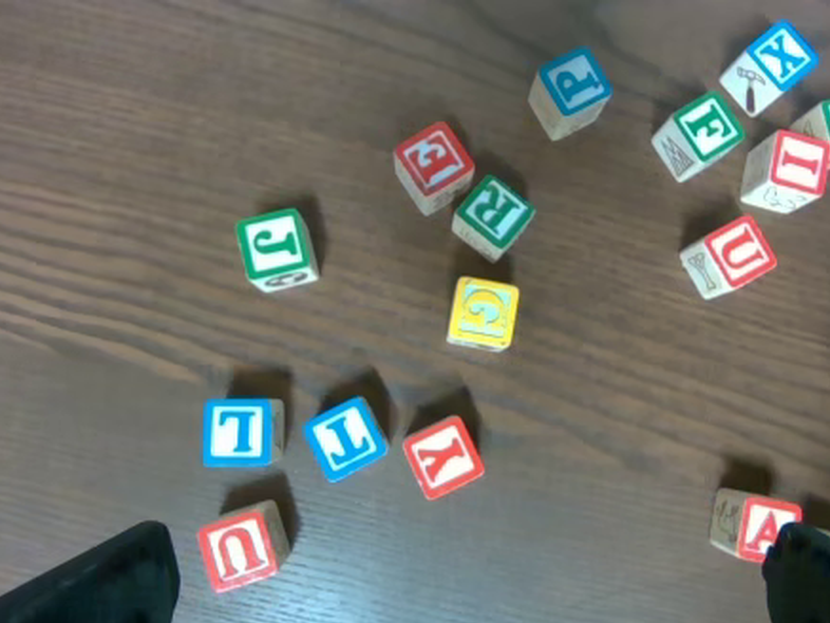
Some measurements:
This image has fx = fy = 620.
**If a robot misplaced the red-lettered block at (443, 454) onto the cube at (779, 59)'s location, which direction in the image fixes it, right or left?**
Left

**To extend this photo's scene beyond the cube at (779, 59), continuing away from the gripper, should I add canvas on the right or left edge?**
Right

